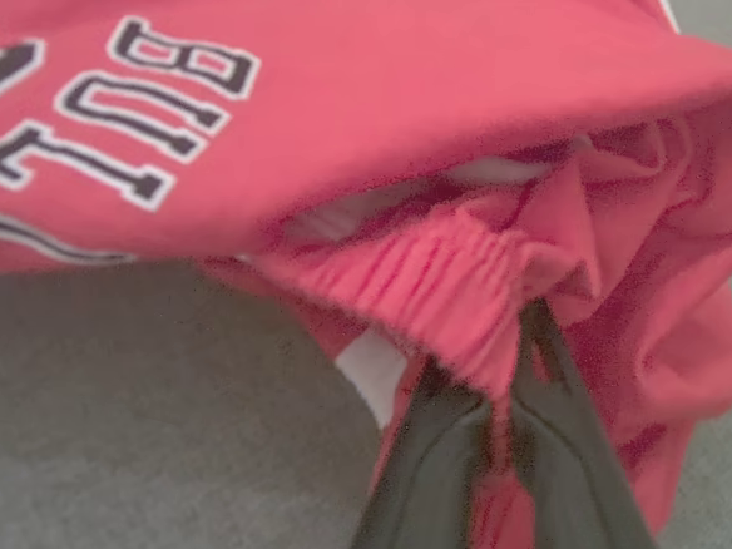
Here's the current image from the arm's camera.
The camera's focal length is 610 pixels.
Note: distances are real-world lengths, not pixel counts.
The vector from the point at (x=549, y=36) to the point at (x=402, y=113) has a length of 4.1cm.
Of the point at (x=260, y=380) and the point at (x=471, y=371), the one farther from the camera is the point at (x=260, y=380).
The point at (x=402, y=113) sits 8.9cm from the camera.
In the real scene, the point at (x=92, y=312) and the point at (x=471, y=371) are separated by 9.4cm, point to point.
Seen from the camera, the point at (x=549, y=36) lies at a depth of 11.0cm.
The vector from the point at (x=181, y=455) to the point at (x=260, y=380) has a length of 2.1cm.
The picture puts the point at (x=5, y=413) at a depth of 12.7cm.
